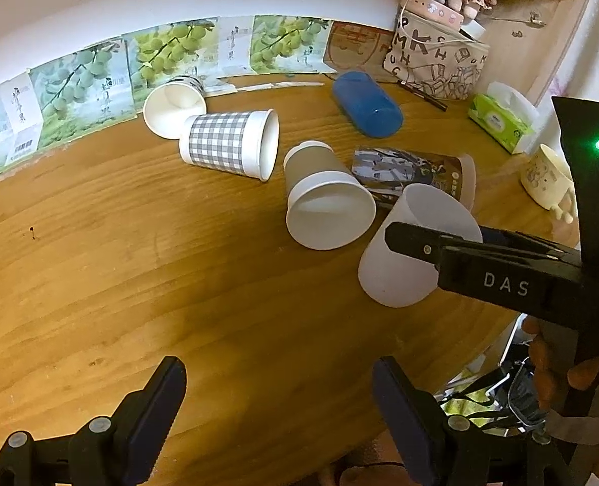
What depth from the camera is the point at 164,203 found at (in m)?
0.27

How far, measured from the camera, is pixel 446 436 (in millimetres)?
65

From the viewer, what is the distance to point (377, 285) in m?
0.23

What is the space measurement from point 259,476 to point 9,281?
0.886 ft

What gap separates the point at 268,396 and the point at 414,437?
136mm

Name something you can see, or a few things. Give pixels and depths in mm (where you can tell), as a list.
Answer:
- cream mug [548, 180]
- kraft-brown paper cup [326, 200]: 233 mm
- wooden table [72, 296]: 197 mm
- grey-checked paper cup [229, 144]: 258 mm
- green tissue pack [503, 119]: 476 mm
- lettered cloth bag [437, 58]: 481 mm

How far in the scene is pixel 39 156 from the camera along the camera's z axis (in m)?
0.29

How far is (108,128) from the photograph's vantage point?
33.3cm

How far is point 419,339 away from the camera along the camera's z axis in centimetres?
23.0

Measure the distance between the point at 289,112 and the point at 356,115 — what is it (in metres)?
0.09

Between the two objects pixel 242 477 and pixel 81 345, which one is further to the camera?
pixel 81 345

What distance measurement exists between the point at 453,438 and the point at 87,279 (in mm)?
260

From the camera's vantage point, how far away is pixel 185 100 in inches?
11.74

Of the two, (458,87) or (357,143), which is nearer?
(357,143)

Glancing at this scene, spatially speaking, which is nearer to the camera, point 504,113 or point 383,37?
point 504,113

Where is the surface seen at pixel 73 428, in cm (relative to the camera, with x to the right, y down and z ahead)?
(-15.3, 12.2, 14.0)

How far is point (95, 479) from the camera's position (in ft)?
0.14

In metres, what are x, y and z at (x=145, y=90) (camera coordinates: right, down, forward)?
(-0.230, -0.245, 0.399)
